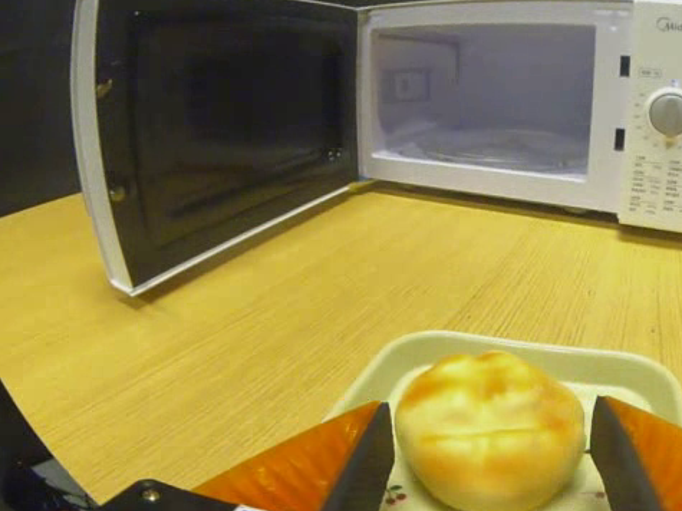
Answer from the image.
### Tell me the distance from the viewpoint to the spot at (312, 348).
29.7 cm

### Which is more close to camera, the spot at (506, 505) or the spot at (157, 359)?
the spot at (506, 505)

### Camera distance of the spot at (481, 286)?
34.1 cm

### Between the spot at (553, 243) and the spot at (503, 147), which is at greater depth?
the spot at (503, 147)

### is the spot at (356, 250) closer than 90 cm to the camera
yep

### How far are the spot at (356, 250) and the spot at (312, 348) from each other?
16.9 cm

